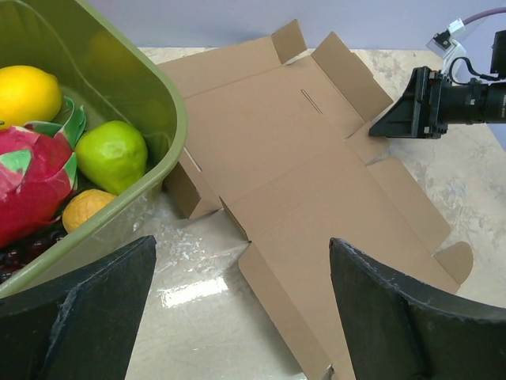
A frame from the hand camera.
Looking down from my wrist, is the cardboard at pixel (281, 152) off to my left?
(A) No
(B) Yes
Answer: A
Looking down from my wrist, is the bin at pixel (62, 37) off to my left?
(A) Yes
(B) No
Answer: A
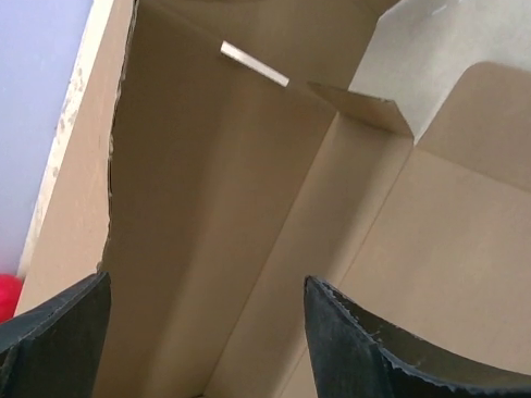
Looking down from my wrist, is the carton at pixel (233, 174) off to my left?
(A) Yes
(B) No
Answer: B
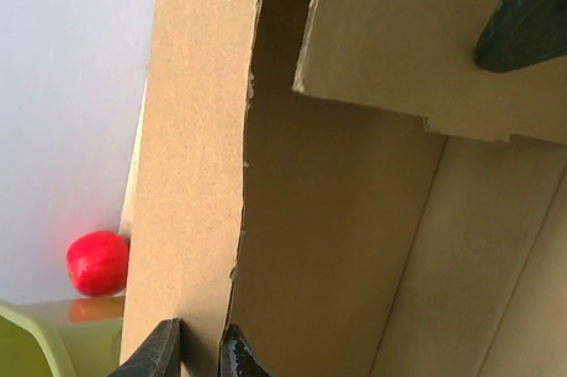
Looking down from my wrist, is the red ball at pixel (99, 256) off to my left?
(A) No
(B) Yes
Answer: B
